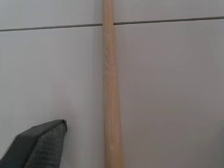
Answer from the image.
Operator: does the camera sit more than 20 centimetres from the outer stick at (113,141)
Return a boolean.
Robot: false
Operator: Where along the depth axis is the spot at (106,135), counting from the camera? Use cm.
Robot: approx. 9.7 centimetres
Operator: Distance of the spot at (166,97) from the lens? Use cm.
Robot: approx. 10.8 centimetres
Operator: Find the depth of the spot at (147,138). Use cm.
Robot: approx. 9.9 centimetres
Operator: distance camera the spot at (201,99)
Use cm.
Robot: approx. 10.8 centimetres
